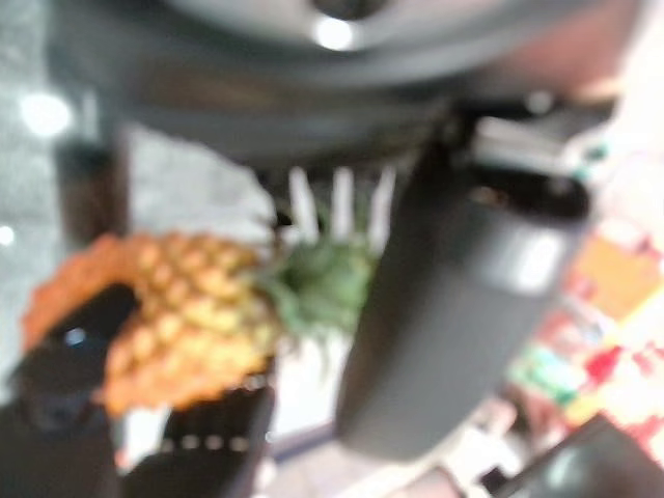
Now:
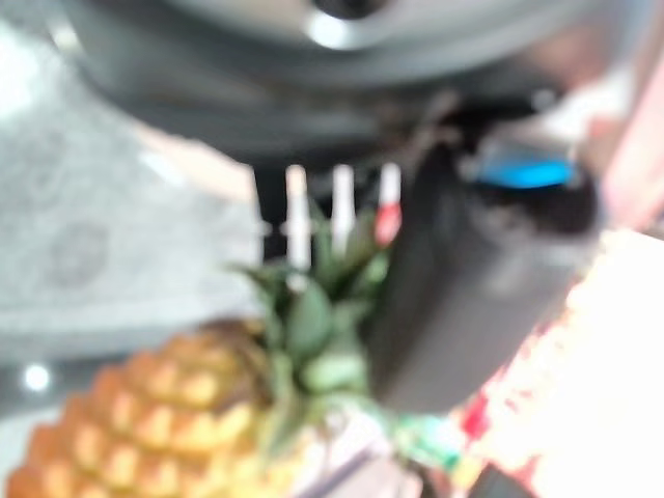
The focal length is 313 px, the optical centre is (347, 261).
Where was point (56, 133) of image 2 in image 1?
hidden
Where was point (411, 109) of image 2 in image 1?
on the gripper
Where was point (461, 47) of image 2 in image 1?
on the gripper
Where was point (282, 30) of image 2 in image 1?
on the gripper
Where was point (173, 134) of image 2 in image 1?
on the gripper
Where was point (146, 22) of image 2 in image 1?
on the gripper
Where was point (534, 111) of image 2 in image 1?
on the gripper
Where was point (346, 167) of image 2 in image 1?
on the gripper
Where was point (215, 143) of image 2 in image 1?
on the gripper
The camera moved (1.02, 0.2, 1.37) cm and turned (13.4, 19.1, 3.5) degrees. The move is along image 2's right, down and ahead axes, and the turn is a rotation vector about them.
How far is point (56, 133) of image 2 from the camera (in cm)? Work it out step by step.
Same point in image 1: hidden, so can't triangulate
Depth by eye ≈ 35.4 cm
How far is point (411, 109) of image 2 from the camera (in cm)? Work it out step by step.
Same point in image 1: it moves with the camera, so can't triangulate
Depth by eye ≈ 5.2 cm
